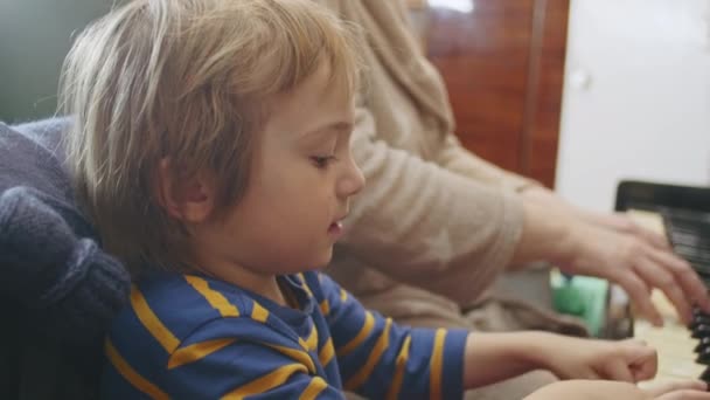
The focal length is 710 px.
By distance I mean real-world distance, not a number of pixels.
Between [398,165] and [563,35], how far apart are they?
216cm

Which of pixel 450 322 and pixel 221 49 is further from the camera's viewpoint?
pixel 450 322

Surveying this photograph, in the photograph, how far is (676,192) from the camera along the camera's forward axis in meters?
1.21

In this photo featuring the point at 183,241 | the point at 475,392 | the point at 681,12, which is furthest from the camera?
the point at 681,12

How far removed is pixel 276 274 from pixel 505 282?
0.79 metres

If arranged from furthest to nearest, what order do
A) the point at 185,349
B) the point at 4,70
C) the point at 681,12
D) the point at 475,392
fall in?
the point at 681,12 → the point at 475,392 → the point at 4,70 → the point at 185,349

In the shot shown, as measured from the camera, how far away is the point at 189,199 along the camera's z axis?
20.0 inches

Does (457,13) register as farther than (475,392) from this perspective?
Yes

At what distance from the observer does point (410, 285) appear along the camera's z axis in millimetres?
897

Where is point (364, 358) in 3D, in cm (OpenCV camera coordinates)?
(1, 16, 70)

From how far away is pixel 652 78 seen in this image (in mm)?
2660

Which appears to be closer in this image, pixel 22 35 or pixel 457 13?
pixel 22 35

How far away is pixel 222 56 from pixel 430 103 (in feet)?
1.88

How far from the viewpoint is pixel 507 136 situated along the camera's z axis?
2941 mm

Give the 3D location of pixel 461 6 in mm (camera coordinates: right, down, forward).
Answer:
(432, -782, 2871)

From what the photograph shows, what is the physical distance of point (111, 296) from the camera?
448 mm

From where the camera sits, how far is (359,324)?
0.69m

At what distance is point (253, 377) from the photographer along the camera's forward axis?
17.9 inches

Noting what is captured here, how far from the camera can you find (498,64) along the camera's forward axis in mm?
2887

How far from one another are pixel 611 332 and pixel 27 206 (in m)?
0.85

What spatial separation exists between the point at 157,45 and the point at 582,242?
53cm

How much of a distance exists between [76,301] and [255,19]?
23 cm

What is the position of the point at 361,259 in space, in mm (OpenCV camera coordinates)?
(7, 68, 820)
